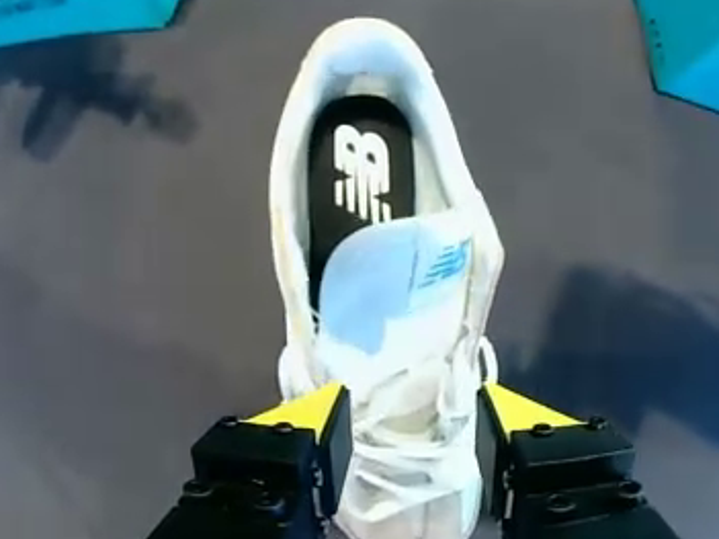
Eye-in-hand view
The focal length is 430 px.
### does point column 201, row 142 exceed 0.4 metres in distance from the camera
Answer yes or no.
No.

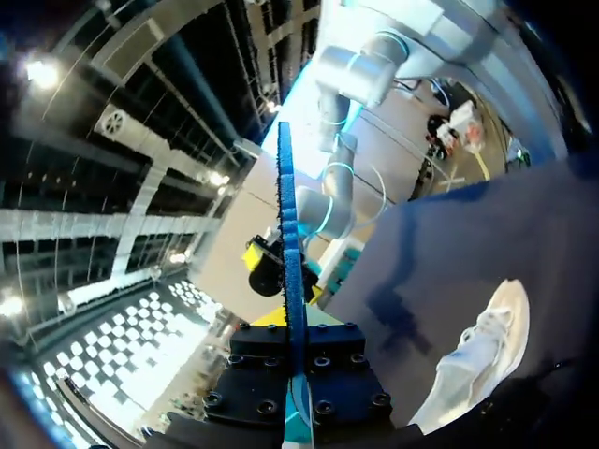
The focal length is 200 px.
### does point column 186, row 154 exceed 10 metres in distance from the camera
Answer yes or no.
No.

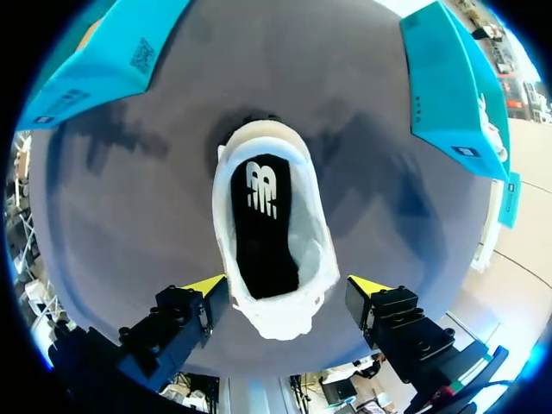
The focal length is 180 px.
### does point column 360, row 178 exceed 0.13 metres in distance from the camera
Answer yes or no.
Yes.

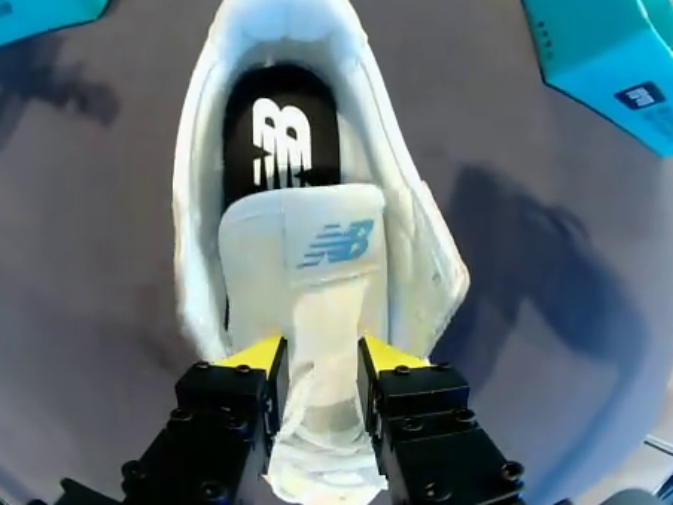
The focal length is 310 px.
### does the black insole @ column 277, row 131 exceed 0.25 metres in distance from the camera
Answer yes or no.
No.

